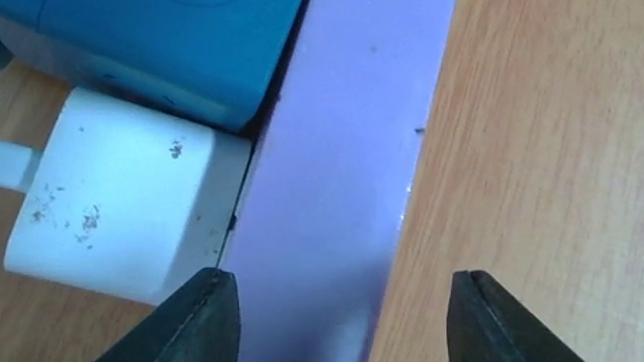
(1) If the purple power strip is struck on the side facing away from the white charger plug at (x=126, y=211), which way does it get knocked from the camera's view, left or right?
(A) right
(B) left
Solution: (B)
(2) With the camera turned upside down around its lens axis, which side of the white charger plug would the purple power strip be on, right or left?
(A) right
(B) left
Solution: (B)
